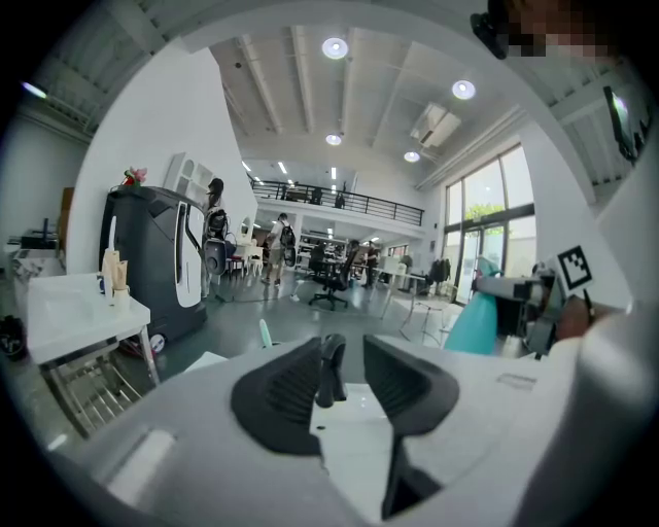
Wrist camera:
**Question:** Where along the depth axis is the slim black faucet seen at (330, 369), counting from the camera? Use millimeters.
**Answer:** Around 270 millimeters.

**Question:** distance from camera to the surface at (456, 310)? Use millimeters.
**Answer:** Around 3151 millimeters.

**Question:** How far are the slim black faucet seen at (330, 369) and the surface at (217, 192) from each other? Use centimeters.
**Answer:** Around 229 centimeters.

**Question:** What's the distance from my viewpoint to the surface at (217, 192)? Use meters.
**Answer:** Around 1.62 meters.

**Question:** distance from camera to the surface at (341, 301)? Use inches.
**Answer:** Around 98 inches.

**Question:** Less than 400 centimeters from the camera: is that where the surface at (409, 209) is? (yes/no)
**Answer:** No.

